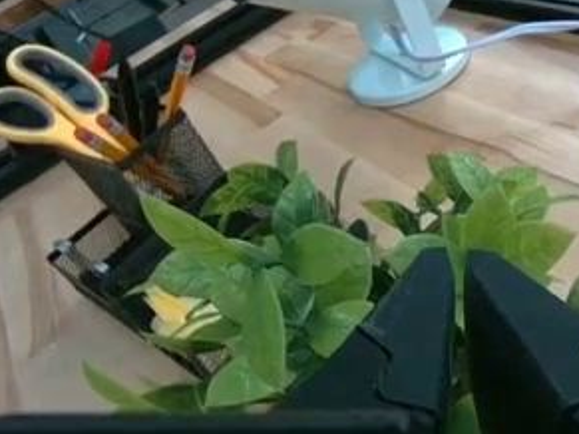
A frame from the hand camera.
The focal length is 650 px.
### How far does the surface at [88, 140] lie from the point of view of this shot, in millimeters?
Maybe 446 mm.

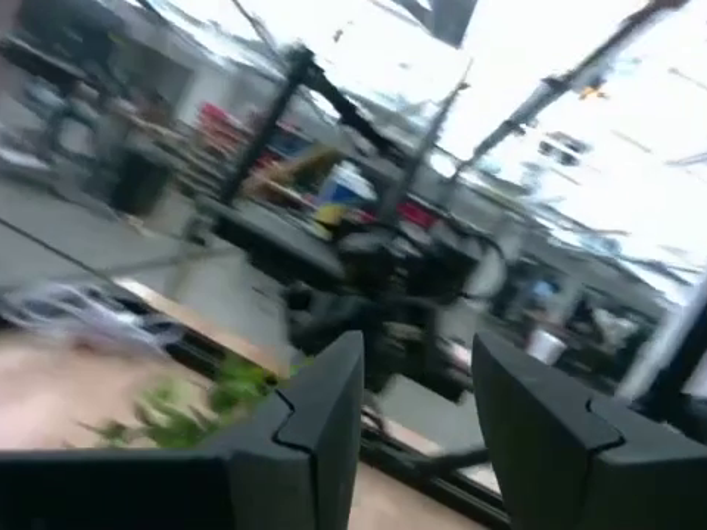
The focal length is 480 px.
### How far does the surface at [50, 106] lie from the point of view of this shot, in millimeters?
Maybe 3911 mm.

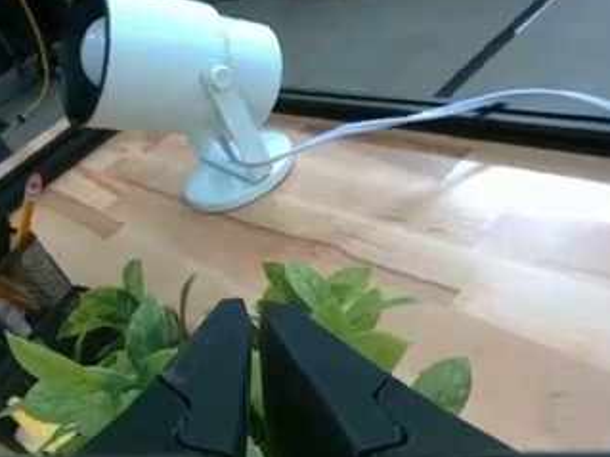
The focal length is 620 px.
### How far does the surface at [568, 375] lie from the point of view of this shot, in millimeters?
Maybe 302 mm.

